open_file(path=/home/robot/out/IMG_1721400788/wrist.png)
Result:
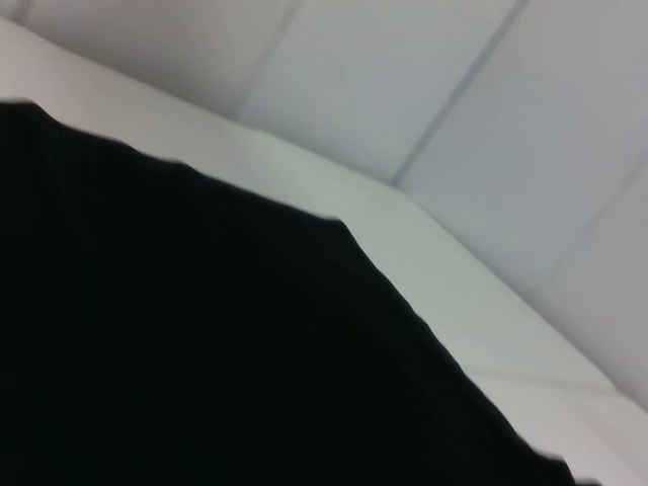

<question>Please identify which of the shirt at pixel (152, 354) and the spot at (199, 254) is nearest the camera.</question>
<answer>shirt at pixel (152, 354)</answer>
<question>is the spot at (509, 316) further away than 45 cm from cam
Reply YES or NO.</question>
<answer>YES</answer>
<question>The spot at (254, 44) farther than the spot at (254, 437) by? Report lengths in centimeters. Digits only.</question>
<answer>64.5</answer>
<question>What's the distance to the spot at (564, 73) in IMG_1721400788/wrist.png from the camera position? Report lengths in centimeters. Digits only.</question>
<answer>110.4</answer>
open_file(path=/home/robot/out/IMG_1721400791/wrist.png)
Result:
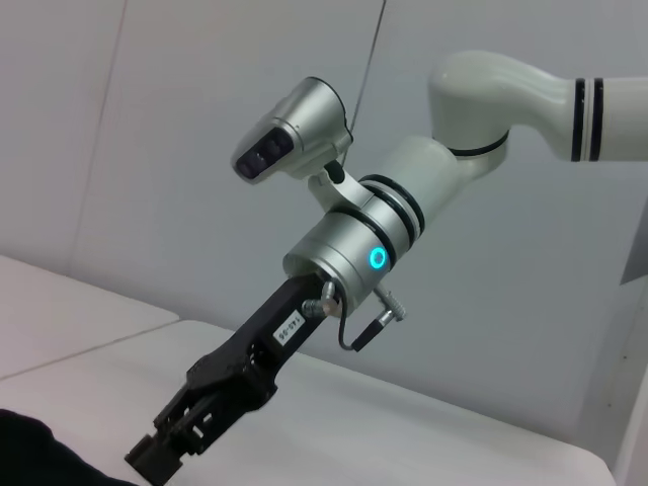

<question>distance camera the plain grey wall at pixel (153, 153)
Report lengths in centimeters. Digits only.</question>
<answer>93.7</answer>
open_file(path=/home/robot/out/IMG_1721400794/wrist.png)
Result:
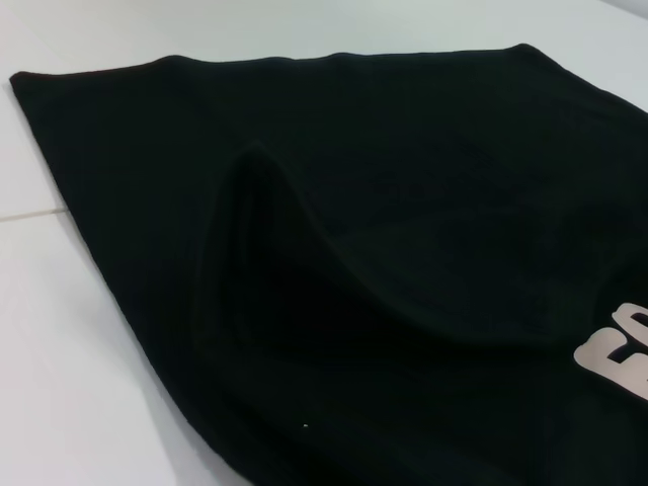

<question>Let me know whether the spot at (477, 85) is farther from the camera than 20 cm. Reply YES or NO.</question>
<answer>YES</answer>
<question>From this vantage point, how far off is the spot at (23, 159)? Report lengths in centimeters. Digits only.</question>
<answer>35.9</answer>
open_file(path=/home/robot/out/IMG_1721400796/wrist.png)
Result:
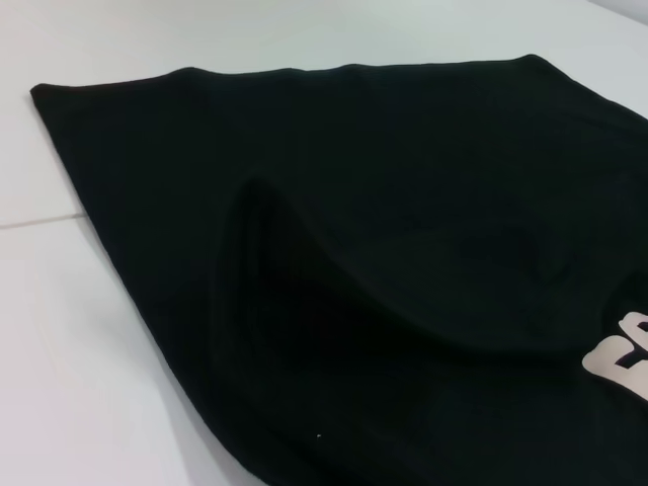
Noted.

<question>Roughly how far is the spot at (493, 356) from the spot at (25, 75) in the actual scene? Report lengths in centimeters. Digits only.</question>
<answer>39.6</answer>
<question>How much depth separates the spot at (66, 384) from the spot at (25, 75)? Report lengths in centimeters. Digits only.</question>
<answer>21.6</answer>
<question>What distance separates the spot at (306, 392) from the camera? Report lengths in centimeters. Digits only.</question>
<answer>27.0</answer>
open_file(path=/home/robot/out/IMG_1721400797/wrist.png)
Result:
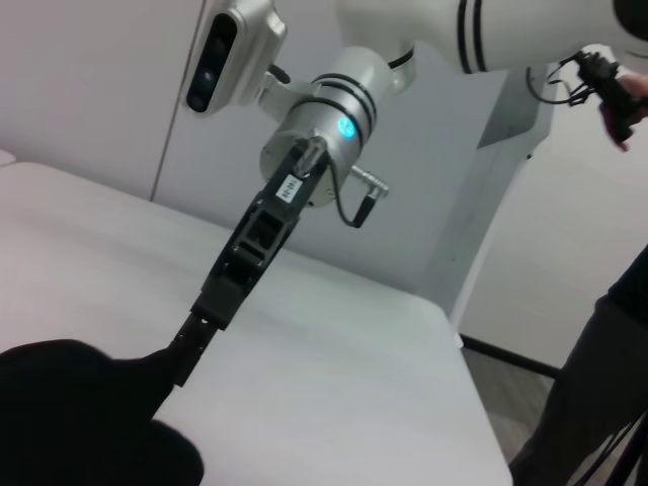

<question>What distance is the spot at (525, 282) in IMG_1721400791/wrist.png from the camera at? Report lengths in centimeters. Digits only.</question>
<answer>82.7</answer>
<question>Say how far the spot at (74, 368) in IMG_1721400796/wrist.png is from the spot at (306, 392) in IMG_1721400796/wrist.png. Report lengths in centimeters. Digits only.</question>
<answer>9.9</answer>
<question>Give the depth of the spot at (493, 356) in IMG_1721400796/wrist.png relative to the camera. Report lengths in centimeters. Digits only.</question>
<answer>30.7</answer>
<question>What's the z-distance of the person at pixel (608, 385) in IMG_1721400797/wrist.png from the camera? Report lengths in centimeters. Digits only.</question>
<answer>104.3</answer>
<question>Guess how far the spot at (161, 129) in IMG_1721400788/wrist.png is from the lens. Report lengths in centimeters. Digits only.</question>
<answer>76.4</answer>
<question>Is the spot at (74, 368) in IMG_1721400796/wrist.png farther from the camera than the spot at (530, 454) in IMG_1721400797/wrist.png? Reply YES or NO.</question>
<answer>NO</answer>
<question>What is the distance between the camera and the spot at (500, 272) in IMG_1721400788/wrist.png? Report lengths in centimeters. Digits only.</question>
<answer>111.4</answer>
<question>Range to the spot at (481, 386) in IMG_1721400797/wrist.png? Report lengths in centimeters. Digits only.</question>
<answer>247.0</answer>
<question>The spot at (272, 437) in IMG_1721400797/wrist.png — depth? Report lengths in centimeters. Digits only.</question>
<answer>42.3</answer>
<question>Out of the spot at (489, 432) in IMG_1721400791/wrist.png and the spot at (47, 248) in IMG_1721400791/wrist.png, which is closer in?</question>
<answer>spot at (489, 432) in IMG_1721400791/wrist.png</answer>
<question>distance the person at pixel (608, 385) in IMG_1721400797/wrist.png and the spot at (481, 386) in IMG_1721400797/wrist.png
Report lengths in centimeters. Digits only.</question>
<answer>147.2</answer>
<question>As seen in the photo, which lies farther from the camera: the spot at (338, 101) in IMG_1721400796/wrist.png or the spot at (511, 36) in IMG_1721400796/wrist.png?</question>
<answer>spot at (511, 36) in IMG_1721400796/wrist.png</answer>
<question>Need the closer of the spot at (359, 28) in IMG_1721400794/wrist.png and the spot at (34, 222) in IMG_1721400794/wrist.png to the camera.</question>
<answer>spot at (34, 222) in IMG_1721400794/wrist.png</answer>
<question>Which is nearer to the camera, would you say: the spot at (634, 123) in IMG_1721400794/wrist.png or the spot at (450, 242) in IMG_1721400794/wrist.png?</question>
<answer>spot at (450, 242) in IMG_1721400794/wrist.png</answer>
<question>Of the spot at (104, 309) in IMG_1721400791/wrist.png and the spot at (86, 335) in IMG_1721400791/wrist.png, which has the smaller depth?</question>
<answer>spot at (86, 335) in IMG_1721400791/wrist.png</answer>
